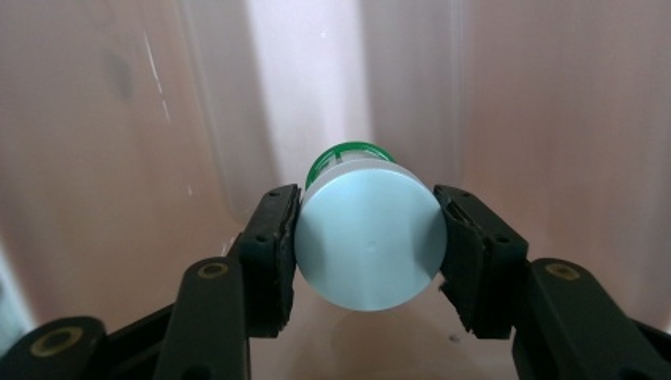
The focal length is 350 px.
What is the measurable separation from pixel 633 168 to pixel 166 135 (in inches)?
10.78

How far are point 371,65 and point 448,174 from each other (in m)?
0.077

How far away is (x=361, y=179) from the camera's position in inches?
3.19

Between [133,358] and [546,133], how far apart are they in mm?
218

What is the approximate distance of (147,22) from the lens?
174 mm

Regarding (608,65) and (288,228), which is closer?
(288,228)

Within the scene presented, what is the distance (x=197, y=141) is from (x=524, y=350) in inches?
7.10

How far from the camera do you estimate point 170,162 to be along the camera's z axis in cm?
19.5

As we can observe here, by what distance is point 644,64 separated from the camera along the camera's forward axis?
0.187 metres

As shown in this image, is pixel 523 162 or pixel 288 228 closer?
pixel 288 228

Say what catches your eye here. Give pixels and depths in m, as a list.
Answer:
- small bottle [367, 254]: 0.083 m

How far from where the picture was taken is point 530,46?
18.1 cm

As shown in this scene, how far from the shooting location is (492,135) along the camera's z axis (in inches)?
7.75

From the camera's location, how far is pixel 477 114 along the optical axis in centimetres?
19.2

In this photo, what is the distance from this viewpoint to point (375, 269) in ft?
0.271

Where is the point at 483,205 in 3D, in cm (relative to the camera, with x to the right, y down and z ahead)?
(3.8, 0.4, 8.7)

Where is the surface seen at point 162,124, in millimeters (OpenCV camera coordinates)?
(-94, -36, 187)

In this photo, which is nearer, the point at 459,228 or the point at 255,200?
the point at 459,228
